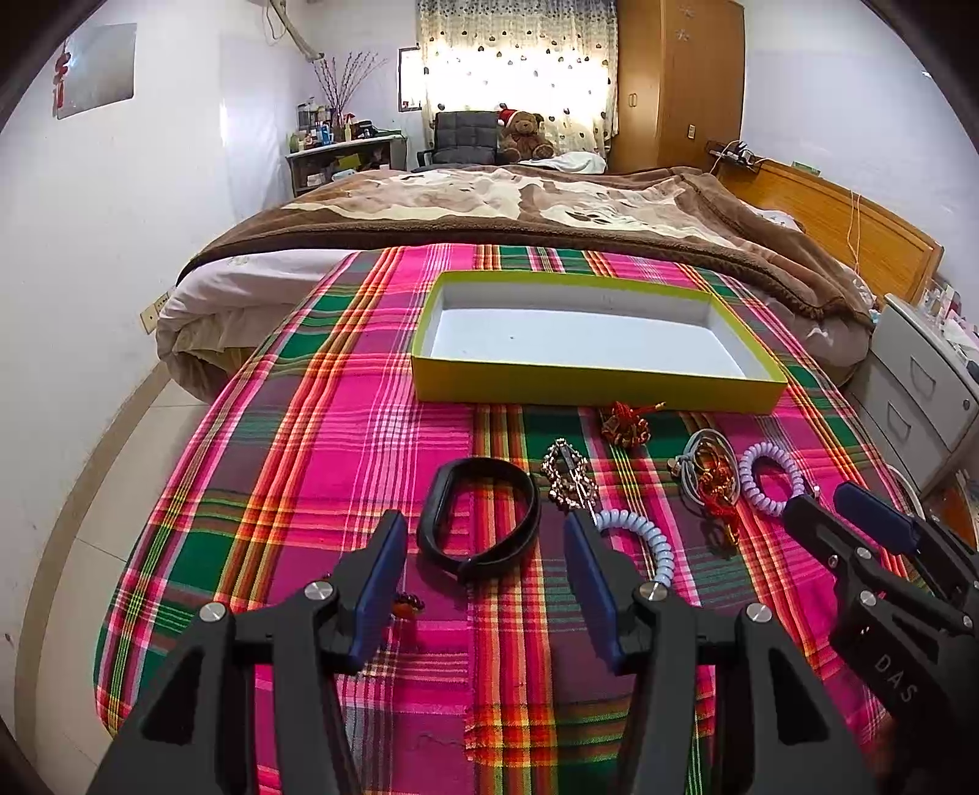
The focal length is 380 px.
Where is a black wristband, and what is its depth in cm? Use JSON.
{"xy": [501, 556], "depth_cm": 15.5}
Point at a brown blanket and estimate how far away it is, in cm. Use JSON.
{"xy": [667, 213], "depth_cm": 110.7}
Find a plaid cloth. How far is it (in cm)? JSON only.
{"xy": [487, 694], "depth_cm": 11.8}
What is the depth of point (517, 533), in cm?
16.0
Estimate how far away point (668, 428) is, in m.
0.228
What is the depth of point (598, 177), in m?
1.598
